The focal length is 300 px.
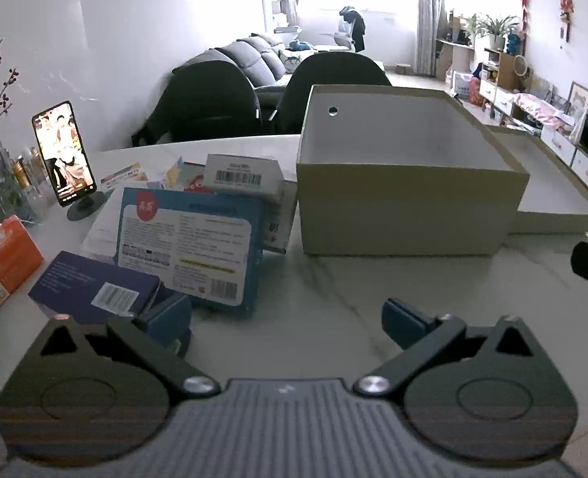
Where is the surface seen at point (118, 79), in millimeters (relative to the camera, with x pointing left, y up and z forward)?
(655, 591, 858)

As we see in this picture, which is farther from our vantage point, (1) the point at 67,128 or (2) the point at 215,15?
(2) the point at 215,15

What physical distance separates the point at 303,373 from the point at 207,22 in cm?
209.7

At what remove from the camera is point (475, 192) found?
9.86 inches

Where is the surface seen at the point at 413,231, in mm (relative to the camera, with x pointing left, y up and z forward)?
(-124, 7, 293)

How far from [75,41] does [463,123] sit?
41.98 inches

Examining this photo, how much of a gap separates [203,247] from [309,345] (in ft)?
0.434

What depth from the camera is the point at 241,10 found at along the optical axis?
2.145 metres

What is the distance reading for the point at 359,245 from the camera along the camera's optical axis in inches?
12.39

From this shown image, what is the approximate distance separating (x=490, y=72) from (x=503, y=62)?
0.303 metres

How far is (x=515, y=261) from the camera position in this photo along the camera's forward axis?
0.294 metres

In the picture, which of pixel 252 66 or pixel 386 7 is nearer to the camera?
pixel 252 66

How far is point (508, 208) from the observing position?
0.256m

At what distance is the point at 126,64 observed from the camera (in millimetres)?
886

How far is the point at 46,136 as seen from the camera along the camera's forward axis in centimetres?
32.7

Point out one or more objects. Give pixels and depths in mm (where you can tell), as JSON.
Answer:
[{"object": "orange tissue pack", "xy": [6, 257]}, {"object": "phone", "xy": [64, 152], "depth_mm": 355}, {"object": "empty tan cardboard box", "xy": [401, 216], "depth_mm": 282}, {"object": "dark navy box", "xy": [92, 287], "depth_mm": 206}, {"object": "blue carton", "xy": [192, 249], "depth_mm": 278}, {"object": "white barcoded box", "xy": [240, 172], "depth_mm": 228}]

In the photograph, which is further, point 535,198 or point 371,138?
point 371,138

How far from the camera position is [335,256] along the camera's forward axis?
0.332 meters
